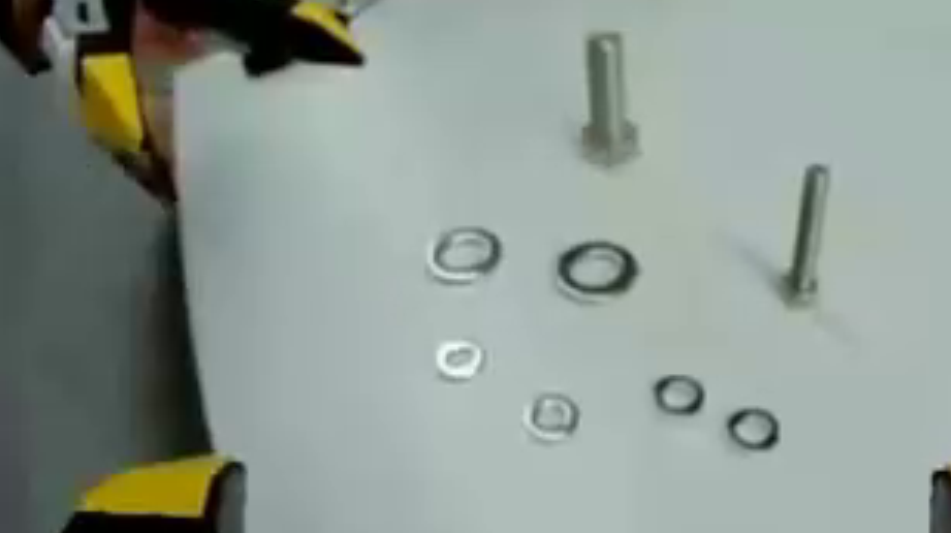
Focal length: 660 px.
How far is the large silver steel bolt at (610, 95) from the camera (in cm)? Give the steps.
True span ≈ 6.9 cm
Opposite edges: (610, 35), (610, 165)
Span in pixels = 165 − 35 = 130 px
Depth = focal length × true span / span in pixels = 660 × 6.9 / 130 = 35.0 cm
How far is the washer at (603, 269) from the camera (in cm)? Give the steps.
True span ≈ 3.5 cm
Opposite edges: (559, 269), (639, 269)
Span in pixels = 639 − 559 = 80 px
Depth = focal length × true span / span in pixels = 660 × 3.5 / 80 = 28.9 cm
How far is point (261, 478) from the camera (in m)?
0.205
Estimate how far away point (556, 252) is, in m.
0.295
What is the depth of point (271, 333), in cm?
26.7
